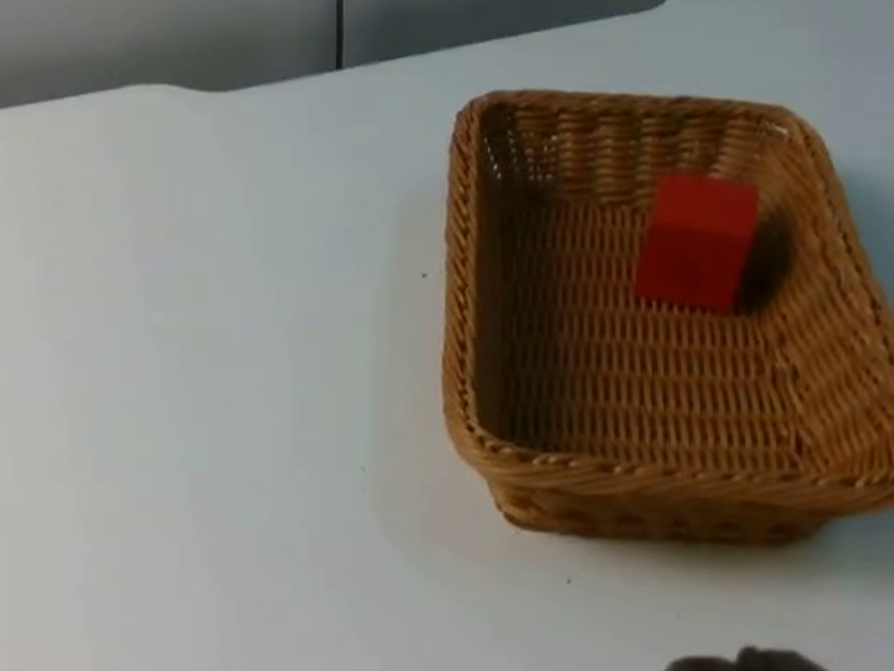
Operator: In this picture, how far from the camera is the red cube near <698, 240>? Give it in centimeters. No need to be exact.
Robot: 56cm
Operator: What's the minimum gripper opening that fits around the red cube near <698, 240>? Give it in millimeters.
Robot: 51mm
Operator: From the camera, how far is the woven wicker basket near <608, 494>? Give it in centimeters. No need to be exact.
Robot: 45cm
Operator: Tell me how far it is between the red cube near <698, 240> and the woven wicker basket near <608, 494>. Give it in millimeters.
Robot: 176mm
